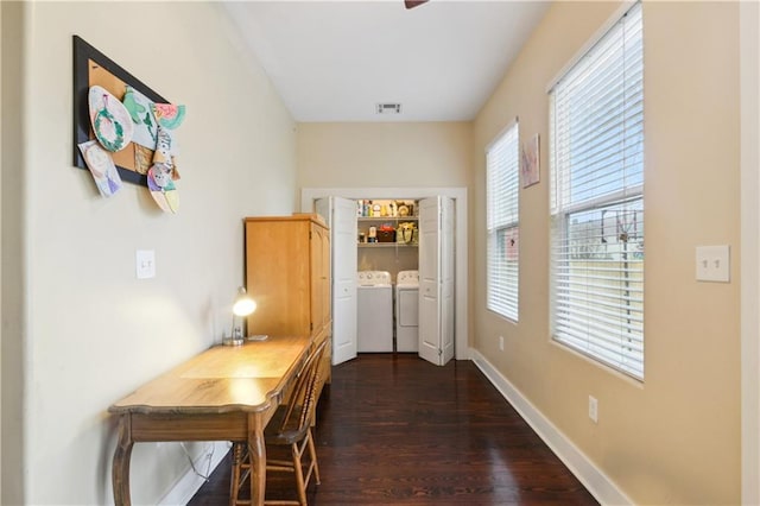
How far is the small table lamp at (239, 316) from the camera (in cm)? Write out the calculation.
Edges: (244, 287), (223, 344)
Real span ≈ 35.7 cm
Apparent span = √((244 - 223)² + (344 - 287)²) = 61 px
Focal length ≈ 370 px
Distance from the camera = focal length × real span / apparent span = 370 × 35.7 / 61 = 216.5 cm
